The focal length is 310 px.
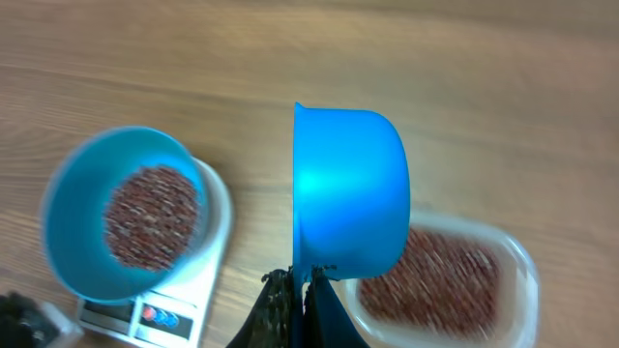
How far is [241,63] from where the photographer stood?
0.439 metres

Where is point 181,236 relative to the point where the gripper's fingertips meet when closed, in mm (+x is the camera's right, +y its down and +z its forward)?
(-135, 34, 242)

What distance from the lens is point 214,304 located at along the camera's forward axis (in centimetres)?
36.5

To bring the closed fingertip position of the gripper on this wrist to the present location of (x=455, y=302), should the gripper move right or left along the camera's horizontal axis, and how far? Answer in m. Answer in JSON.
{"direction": "right", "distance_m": 0.144}

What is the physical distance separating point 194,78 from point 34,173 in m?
0.261

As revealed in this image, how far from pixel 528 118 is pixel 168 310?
478 millimetres

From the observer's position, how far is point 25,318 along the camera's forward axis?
27.5 cm

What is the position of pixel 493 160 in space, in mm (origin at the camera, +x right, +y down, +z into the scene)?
(220, -14, 367)

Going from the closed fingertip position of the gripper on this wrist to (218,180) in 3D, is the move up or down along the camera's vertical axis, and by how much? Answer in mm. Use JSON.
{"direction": "up", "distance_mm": 25}

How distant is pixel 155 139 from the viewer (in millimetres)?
325

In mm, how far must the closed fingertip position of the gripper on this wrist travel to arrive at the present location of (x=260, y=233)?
292

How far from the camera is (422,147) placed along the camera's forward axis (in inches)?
14.98

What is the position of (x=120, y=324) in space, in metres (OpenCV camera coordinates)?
(-0.215, 0.175, 0.359)

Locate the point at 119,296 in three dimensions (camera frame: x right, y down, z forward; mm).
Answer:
(-174, 115, 288)

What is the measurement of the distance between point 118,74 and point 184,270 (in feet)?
1.013

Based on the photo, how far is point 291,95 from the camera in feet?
1.368

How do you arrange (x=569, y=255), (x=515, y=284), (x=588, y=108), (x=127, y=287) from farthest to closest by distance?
(x=588, y=108) → (x=569, y=255) → (x=127, y=287) → (x=515, y=284)

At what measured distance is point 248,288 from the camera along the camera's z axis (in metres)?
0.365

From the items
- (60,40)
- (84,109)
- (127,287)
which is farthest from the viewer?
(60,40)

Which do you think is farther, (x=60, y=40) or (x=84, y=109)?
(x=60, y=40)

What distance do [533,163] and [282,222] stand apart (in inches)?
11.82

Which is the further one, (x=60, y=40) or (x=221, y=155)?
(x=60, y=40)

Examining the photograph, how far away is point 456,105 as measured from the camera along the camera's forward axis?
0.388 m

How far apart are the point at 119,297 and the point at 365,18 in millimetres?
440

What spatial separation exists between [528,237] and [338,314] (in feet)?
1.204

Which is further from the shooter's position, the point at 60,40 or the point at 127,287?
the point at 60,40

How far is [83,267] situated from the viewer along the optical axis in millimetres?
311
